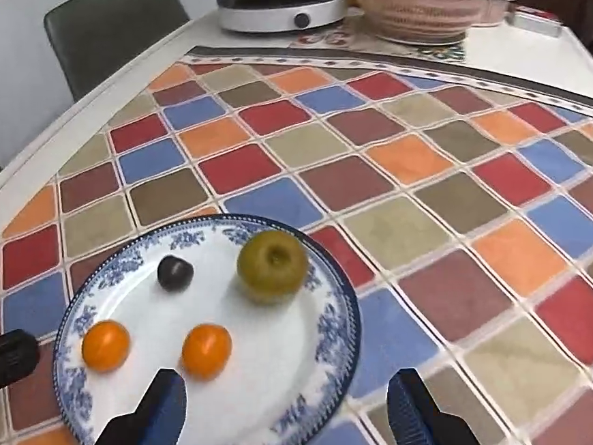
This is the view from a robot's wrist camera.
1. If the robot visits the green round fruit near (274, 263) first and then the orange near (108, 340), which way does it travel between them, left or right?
Left
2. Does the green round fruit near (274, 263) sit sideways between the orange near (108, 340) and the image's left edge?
No
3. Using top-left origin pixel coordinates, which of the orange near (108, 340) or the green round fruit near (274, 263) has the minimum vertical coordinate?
The green round fruit
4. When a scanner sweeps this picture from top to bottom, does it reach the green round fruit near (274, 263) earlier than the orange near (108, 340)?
Yes
